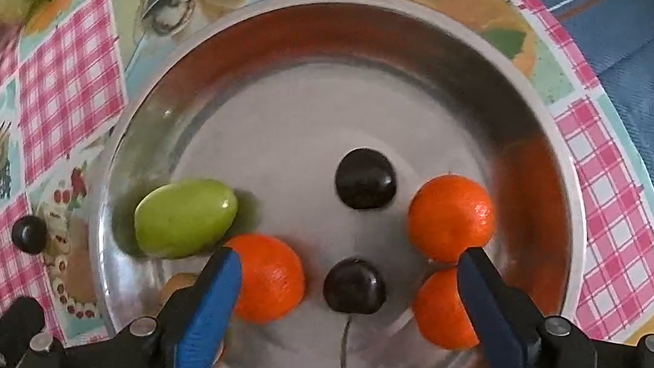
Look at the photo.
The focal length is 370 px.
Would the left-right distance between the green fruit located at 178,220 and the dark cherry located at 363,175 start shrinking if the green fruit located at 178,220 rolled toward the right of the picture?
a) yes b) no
a
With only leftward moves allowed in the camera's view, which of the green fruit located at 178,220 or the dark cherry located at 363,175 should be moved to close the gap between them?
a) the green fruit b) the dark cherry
b
